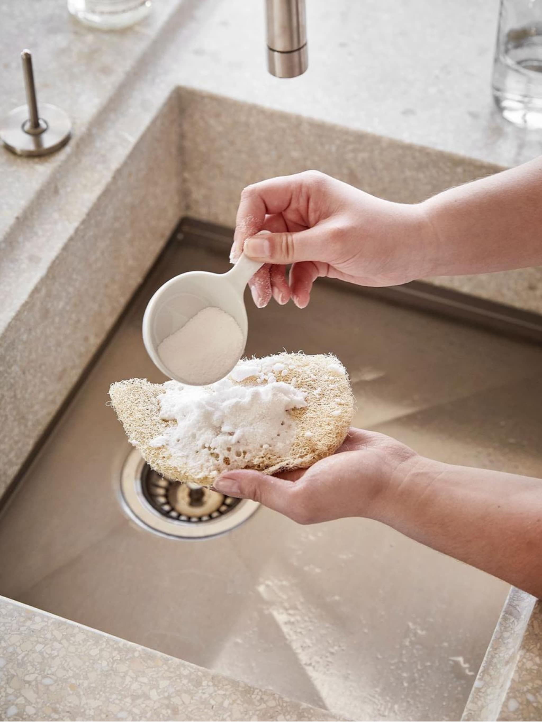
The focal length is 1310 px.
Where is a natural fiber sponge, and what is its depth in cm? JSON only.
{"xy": [239, 418], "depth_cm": 84.9}
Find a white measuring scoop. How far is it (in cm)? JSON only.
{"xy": [195, 301], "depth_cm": 84.3}
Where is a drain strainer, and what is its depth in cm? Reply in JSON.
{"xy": [177, 504], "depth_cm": 99.2}
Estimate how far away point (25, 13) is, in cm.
114.2
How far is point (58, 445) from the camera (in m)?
1.01
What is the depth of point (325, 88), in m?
1.09
